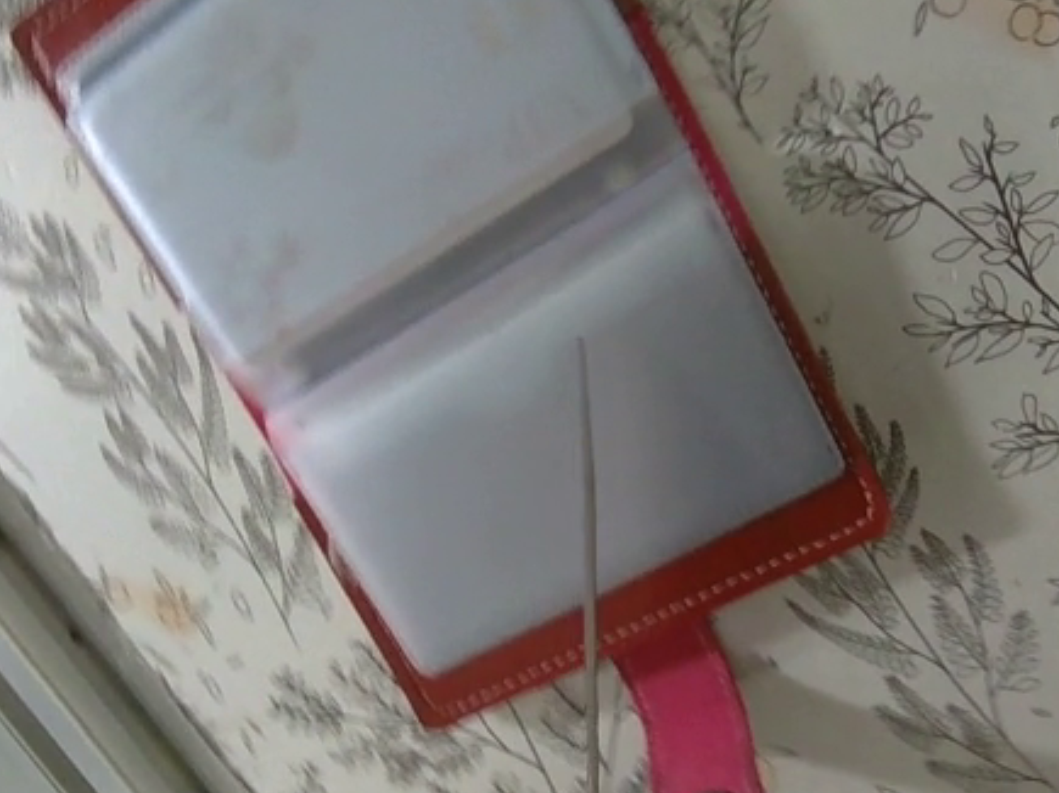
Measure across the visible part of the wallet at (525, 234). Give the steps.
Actual size ≈ 10.0 cm
Endpoints: (247, 402), (702, 129)
Size in the image = √((702 − 247)² + (402 − 129)²) = 531 px
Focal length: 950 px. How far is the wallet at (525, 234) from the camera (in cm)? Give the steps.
Depth = focal length × actual size / size in the image = 950 × 10.0 / 531 = 17.9 cm
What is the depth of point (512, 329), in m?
0.17
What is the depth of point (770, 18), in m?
0.16
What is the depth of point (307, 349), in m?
0.18
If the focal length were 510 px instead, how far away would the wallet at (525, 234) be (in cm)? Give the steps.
Depth = focal length × actual size / size in the image = 510 × 10.0 / 531 = 9.6 cm
